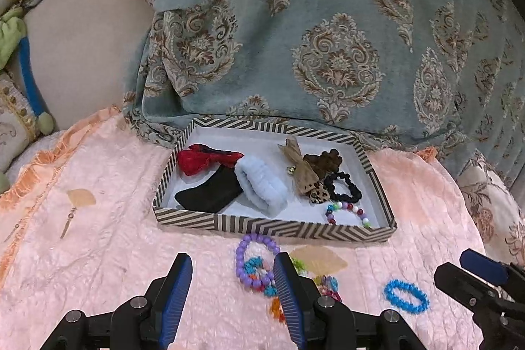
Prompt: The striped box at (191,219) is bigger than the white scrunchie at (265,189) in real life: false or true?
Response: true

Prompt: If an opening were sized for the white scrunchie at (265,189) but the zigzag-striped tray at (306,223) needed to pass through, would it be too narrow or too wide?
Response: too narrow

